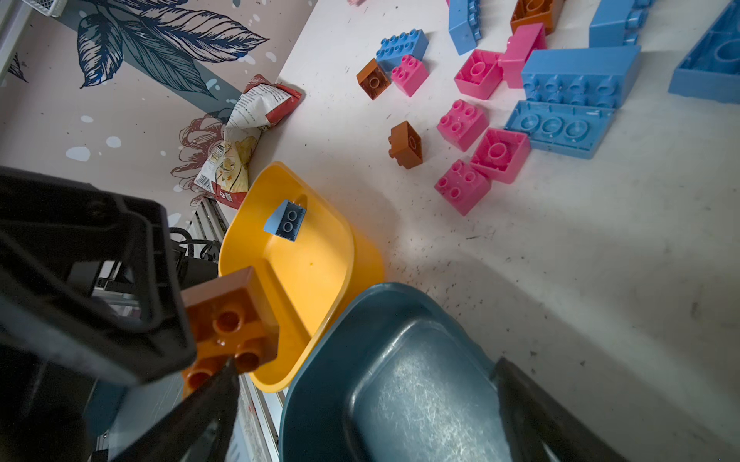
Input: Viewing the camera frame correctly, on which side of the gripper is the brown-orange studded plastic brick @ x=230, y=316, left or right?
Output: left
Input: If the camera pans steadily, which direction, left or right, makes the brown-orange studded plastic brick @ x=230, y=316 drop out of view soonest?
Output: right
